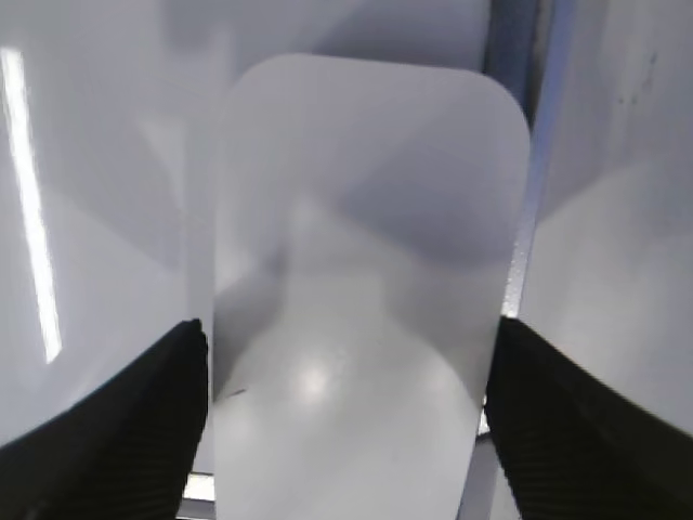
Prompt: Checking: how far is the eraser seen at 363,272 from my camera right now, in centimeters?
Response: 10.3

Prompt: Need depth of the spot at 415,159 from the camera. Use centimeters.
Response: 9.8

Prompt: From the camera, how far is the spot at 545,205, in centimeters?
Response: 14.5

